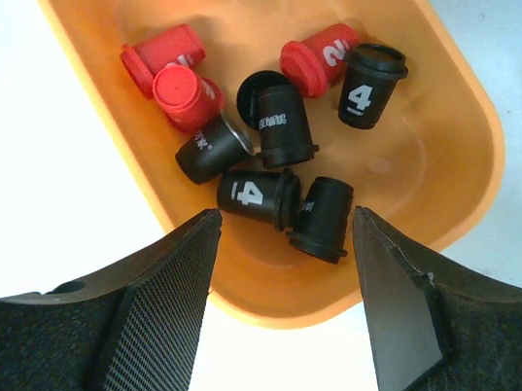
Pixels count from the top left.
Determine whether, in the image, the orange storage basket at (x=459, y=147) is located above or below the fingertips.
In the image, the orange storage basket at (x=459, y=147) is above the fingertips.
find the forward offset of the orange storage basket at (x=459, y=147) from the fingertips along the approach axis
6.0 centimeters from the fingertips.
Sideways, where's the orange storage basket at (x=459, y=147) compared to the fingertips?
Estimate: 9.8 centimeters to the right.
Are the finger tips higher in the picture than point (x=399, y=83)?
No.
